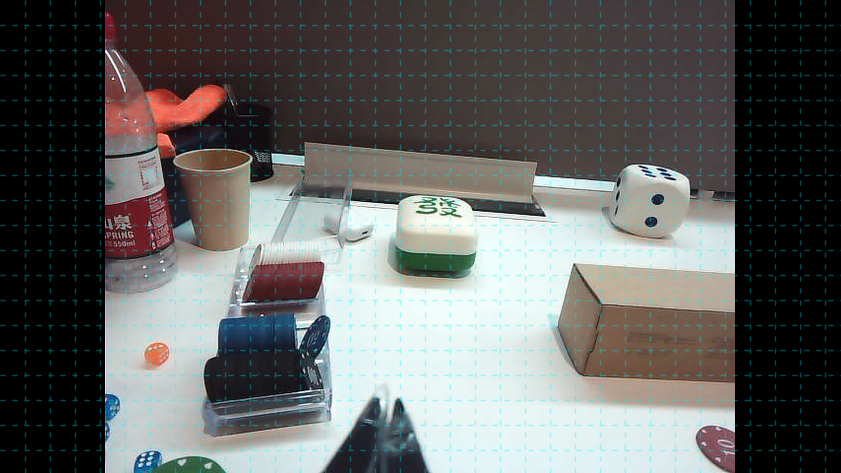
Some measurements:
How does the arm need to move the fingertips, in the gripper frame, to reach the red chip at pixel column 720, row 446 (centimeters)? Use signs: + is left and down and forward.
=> (-20.6, 19.2, 13.3)
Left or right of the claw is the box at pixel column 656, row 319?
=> right
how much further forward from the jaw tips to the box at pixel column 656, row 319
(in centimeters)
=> 20.3
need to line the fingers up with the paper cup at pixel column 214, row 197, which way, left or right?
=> left
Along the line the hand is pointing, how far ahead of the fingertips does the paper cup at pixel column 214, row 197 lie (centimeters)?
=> 34.8
